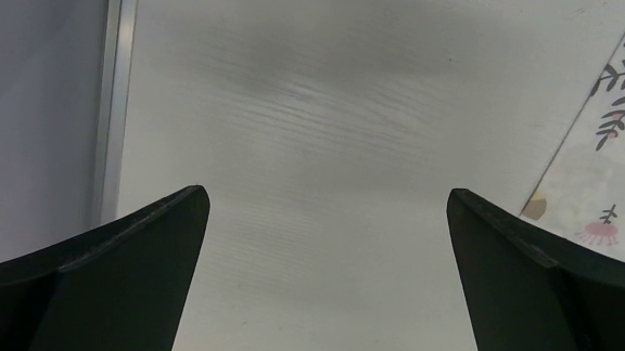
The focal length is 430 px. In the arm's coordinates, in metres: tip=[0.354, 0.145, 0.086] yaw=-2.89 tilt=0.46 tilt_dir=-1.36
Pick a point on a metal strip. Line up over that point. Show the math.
Metal strip: at (124, 24)
Spot straight below the gripper: (330, 125)
Offset right in the picture ≈ -0.094 m
Offset up in the picture ≈ 0.050 m
Picture right, in the arm's axes = (cos(yaw), sin(yaw)) = (cos(-2.89), sin(-2.89)) = (-0.969, -0.249)
Picture up, in the arm's axes = (-sin(yaw), cos(yaw)) = (0.249, -0.969)
Move = offset right × picture right + offset up × picture up = -0.094 × (-0.969, -0.249) + 0.050 × (0.249, -0.969) = (0.104, -0.025) m
New position = tip + move = (0.354, 0.145) + (0.104, -0.025) = (0.458, 0.120) m
Distance to move = √(0.104² + (-0.025)²) = 0.107 m
Lined up to begin with (within 0.02 m)? 0.107 ≥ 0.02, so no
